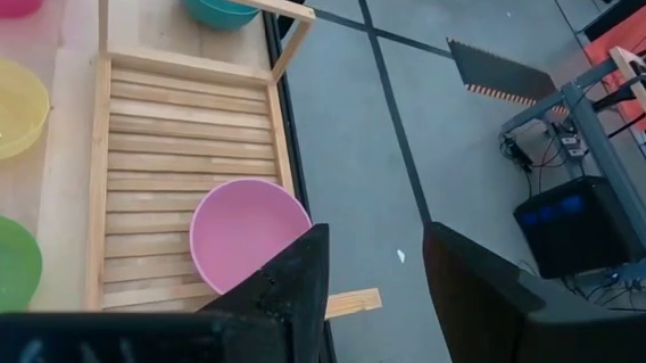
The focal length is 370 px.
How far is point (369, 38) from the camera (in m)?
2.364
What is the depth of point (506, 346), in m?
0.063
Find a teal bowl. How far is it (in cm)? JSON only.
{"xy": [222, 14], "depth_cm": 56.7}
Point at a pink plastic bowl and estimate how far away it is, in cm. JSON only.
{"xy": [250, 221], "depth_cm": 48.0}
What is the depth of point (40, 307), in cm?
36.2
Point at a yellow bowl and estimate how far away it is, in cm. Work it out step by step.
Pixel: (10, 92)
Edges: (11, 62), (11, 156)
Size in pixels = 156 - 62 = 94 px
True size ≈ 10.5 cm
Depth = focal length * true size / size in pixels = 370 * 10.5 / 94 = 41.3 cm
